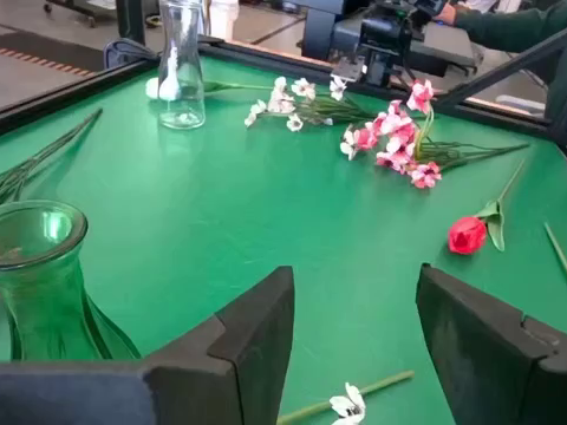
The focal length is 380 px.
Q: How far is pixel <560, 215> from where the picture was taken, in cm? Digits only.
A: 44
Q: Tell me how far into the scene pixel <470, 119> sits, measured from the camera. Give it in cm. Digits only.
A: 69
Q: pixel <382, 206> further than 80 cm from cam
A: No.
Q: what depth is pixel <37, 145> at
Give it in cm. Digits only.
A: 42
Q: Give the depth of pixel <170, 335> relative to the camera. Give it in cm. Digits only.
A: 26
